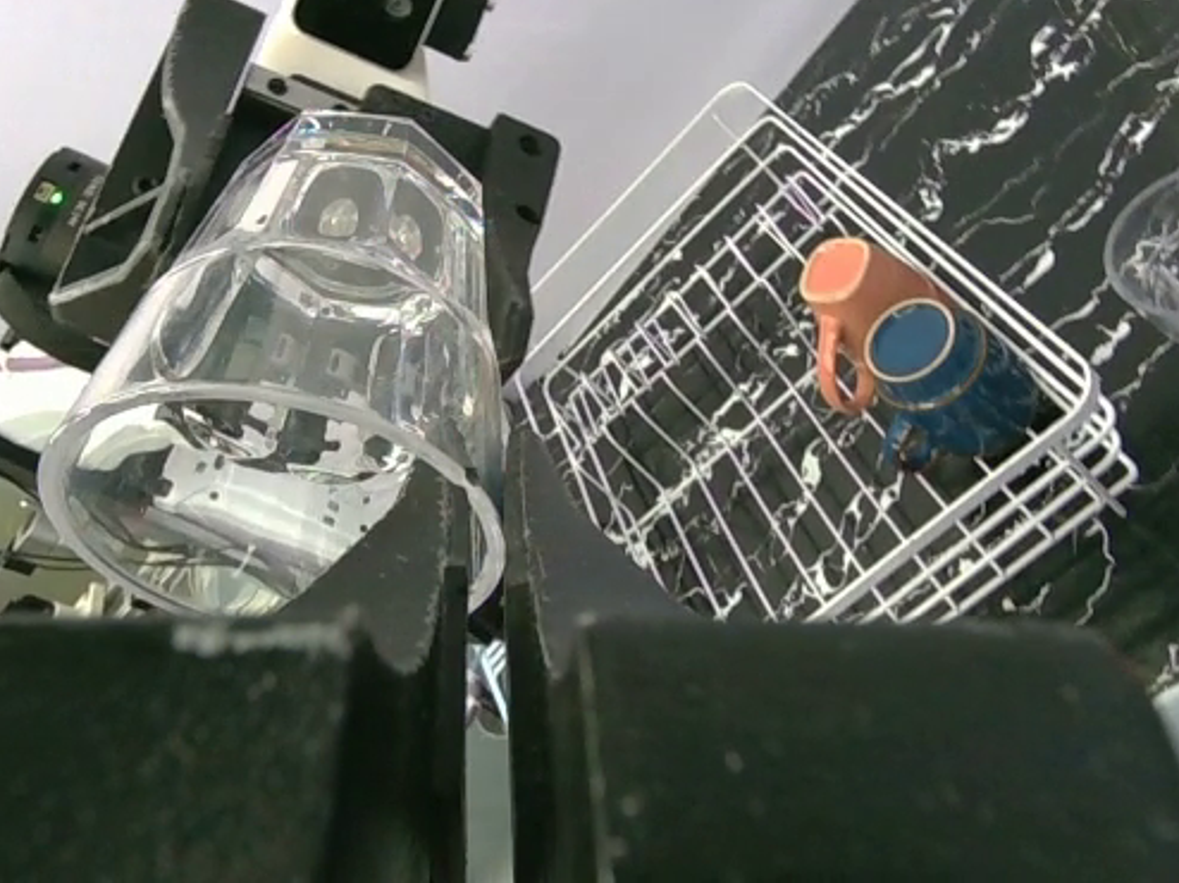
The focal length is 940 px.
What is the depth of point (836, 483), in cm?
60.2
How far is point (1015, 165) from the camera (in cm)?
62.0
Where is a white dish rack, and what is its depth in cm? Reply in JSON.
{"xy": [690, 430], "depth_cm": 72.7}
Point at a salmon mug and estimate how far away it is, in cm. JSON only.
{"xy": [855, 280], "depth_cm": 52.3}
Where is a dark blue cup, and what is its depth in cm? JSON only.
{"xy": [960, 392], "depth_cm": 47.0}
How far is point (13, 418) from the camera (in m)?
0.502
